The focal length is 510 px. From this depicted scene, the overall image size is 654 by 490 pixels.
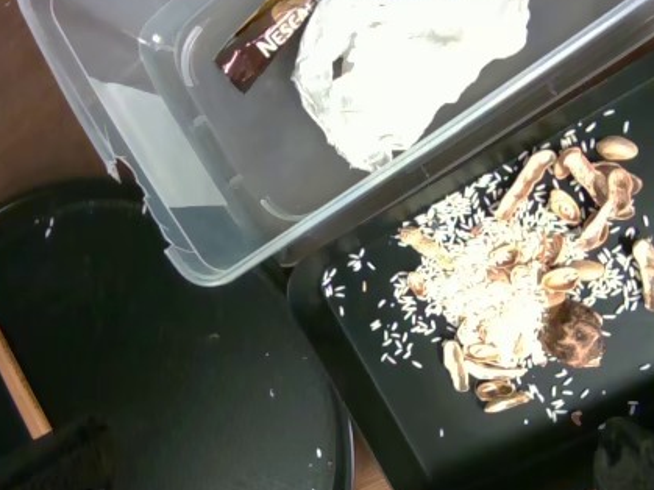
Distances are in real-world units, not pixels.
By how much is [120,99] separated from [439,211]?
19.2 cm

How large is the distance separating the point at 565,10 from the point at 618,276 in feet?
0.508

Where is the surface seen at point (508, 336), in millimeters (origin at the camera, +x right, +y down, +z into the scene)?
(108, 54, 295)

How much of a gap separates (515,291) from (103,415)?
0.306m

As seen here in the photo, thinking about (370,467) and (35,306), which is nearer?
(370,467)

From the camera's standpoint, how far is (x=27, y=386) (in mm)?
392

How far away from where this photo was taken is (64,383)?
386mm

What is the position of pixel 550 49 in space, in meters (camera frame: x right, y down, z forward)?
(0.127, -0.112, 0.283)

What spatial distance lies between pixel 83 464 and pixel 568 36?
12.04 inches

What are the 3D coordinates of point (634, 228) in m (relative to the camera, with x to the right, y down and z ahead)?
(0.175, -0.009, 0.279)

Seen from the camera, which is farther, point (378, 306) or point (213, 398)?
point (213, 398)

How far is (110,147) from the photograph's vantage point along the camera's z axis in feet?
0.819

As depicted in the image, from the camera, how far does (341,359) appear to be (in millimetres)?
319

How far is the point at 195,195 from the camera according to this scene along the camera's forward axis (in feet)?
0.925

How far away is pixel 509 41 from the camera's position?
0.865 feet

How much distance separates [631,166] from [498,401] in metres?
0.157

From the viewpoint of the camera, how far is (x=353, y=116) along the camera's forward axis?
0.960 ft

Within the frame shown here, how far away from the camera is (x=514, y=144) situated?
11.40 inches

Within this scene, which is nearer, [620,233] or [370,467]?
[620,233]

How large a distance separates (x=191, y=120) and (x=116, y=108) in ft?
0.243

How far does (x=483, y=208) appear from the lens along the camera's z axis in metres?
0.299

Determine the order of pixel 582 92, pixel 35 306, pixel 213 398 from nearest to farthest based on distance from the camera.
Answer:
pixel 582 92
pixel 213 398
pixel 35 306

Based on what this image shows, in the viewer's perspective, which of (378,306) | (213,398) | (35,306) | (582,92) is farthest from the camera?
(35,306)
